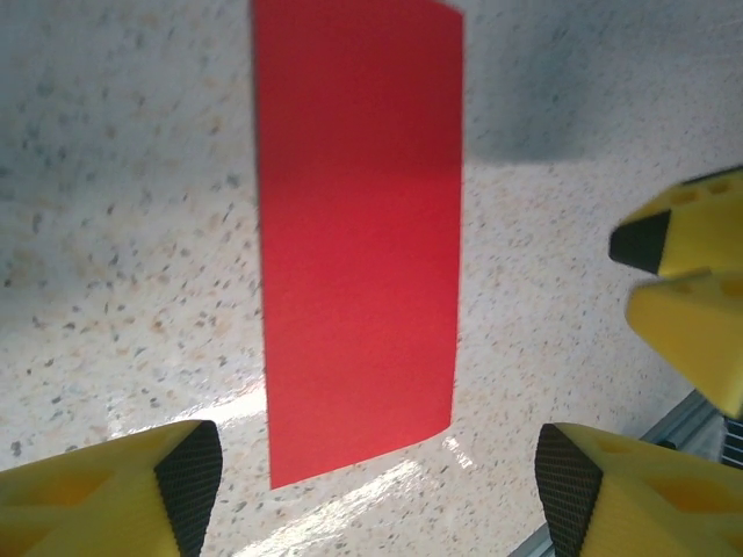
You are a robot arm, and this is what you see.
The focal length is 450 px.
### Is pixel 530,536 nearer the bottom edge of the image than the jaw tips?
yes

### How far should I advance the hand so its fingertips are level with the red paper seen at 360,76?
117 mm

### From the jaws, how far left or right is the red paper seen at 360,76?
left 8 mm

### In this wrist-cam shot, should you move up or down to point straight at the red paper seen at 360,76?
up

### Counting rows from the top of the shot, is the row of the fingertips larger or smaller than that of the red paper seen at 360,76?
larger

